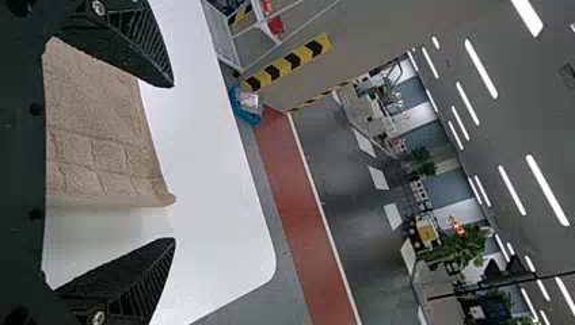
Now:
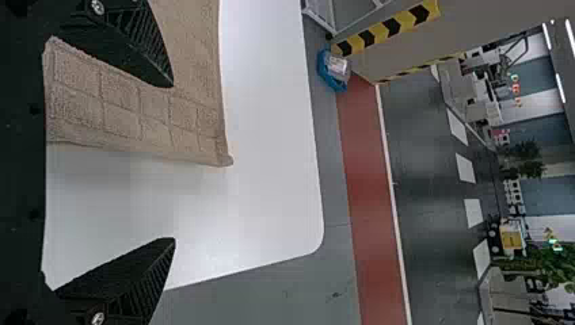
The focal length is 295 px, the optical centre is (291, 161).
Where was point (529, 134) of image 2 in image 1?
[419, 140]
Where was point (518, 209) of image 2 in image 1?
[426, 205]
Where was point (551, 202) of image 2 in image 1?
[447, 193]
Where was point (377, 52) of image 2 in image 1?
[284, 84]
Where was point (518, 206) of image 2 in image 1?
[425, 202]
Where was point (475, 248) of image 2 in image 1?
[401, 248]
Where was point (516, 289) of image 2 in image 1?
[440, 275]
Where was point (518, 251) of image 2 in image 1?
[434, 241]
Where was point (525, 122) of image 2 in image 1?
[414, 131]
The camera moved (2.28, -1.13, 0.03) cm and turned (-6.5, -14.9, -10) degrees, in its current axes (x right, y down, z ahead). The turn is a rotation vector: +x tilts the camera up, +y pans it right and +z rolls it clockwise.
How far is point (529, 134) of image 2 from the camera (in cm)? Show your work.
In image 1: (419, 140)
Lens distortion: small
With the camera's turn undone = (419, 140) rotated by (6.5, 14.9, 10) degrees = (532, 134)
Shift in x = 532 - 529 = 3 px, too small to triangulate
Depth ≈ 1166.0 cm
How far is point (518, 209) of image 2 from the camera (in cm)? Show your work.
In image 1: (426, 205)
Lens distortion: small
With the camera's turn undone = (426, 205) rotated by (6.5, 14.9, 10) degrees = (521, 209)
Shift in x = 521 - 518 = 3 px, too small to triangulate
Depth ≈ 1172.2 cm
